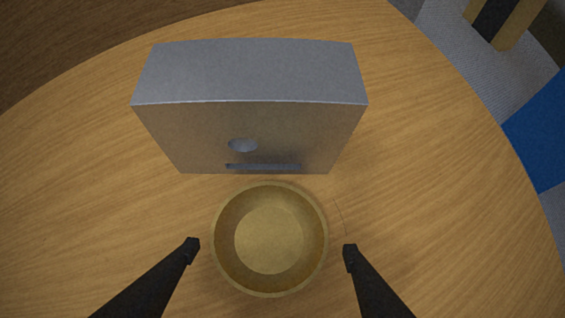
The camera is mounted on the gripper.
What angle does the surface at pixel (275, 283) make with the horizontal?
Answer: 45 deg.
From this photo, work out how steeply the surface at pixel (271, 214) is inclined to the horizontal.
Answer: 0 deg.
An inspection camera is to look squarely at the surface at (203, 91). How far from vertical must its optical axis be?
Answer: 0 deg.
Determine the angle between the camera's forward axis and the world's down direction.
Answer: 25 deg.
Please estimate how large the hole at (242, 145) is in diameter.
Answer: 0.018 m.
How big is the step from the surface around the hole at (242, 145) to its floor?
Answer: 0.004 m.
